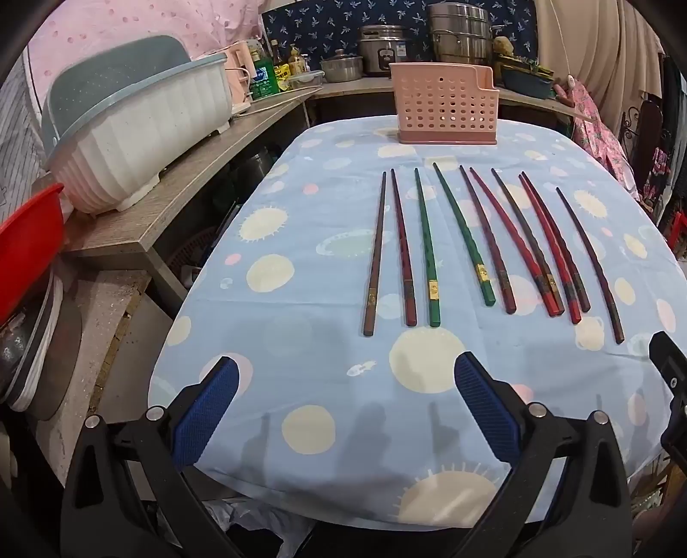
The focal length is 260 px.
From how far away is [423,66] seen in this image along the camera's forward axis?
294mm

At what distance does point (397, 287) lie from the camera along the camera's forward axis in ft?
0.695

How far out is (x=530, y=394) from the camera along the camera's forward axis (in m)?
0.132

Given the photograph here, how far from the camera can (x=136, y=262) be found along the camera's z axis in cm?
30.3

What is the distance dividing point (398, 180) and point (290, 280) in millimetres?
195

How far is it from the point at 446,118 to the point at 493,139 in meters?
0.101

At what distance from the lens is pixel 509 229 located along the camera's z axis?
230 millimetres

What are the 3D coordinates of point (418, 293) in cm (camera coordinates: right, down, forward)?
(5.9, 1.2, 20.5)

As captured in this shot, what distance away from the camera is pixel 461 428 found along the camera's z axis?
0.131 meters

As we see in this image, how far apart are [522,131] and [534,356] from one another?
0.541 metres

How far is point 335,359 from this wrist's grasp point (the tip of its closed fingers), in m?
0.054

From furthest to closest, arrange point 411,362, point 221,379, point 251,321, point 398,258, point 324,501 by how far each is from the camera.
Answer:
point 398,258, point 251,321, point 411,362, point 324,501, point 221,379

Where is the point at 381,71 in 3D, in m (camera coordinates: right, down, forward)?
(0.159, -0.875, 0.858)

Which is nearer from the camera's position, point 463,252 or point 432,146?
point 463,252

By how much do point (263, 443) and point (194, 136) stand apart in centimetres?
50.5

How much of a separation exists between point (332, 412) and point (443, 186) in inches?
10.90

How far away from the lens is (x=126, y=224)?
0.874ft

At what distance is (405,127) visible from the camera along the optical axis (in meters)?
0.387

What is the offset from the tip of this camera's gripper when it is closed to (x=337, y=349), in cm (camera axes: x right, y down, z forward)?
(-0.5, 1.6, 5.4)

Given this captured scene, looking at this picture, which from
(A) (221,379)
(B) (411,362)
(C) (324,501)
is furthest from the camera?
(B) (411,362)

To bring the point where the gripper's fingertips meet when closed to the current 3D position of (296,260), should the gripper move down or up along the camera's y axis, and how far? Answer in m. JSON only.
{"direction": "up", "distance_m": 0.052}

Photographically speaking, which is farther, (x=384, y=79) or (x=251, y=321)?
(x=384, y=79)

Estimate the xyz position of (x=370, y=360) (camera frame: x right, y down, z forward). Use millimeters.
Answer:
(18, 56, 175)

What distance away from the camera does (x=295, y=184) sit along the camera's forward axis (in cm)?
35.6

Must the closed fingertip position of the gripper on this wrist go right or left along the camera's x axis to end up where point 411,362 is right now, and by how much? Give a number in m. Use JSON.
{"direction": "right", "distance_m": 0.046}

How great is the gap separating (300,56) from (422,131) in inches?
41.40

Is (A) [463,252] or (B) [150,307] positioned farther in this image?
(B) [150,307]
